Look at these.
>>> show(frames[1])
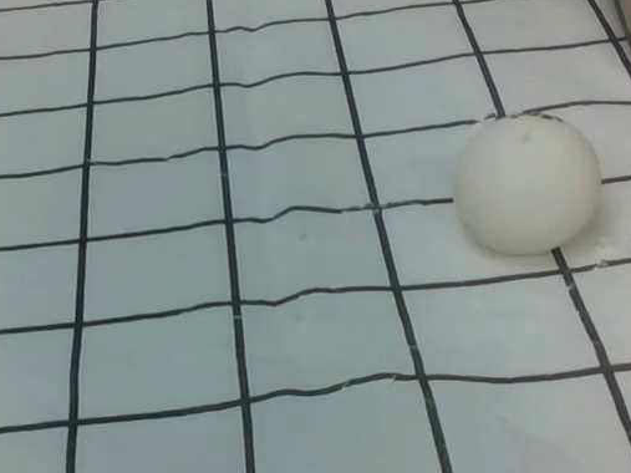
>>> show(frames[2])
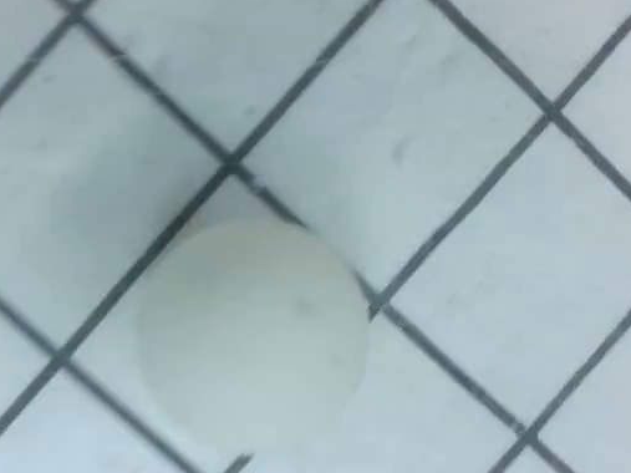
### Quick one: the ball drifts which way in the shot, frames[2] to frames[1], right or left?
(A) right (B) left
A

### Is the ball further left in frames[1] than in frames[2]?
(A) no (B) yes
A

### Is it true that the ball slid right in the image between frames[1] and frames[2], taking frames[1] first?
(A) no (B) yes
A

